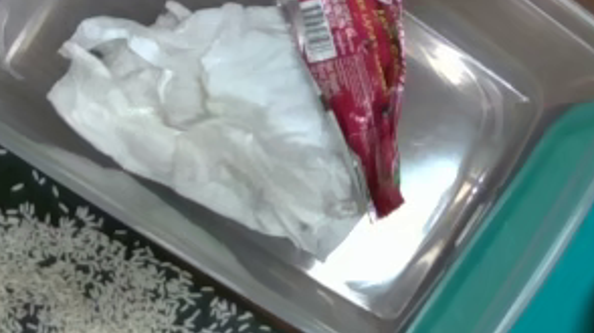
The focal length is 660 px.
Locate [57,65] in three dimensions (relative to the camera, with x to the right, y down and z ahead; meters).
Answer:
(-0.134, -0.056, 0.376)

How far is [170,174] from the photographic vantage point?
351mm

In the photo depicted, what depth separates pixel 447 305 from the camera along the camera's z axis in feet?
1.203

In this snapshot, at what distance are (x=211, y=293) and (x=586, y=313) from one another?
22.9cm

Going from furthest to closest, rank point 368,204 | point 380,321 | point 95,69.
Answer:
point 380,321, point 368,204, point 95,69

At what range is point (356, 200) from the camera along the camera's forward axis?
354 millimetres

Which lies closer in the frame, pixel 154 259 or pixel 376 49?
pixel 376 49

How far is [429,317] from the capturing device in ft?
1.221

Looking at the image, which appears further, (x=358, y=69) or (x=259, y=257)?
(x=259, y=257)

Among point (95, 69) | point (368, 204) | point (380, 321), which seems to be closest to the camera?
point (95, 69)

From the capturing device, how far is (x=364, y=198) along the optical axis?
355mm

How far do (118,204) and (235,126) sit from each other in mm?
78

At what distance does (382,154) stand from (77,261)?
7.15 inches

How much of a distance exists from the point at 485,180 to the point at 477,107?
4.3cm

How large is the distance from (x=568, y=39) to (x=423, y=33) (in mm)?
101

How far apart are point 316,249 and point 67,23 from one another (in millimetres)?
188

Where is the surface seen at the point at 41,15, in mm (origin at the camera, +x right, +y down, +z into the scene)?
(-142, -84, 376)

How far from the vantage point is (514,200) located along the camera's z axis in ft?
1.219

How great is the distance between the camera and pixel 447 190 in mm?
387

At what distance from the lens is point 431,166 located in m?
0.387

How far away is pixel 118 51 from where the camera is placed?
1.114ft

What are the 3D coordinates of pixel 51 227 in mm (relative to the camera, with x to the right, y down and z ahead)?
(-138, 35, 373)

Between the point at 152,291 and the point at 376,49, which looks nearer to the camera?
the point at 376,49
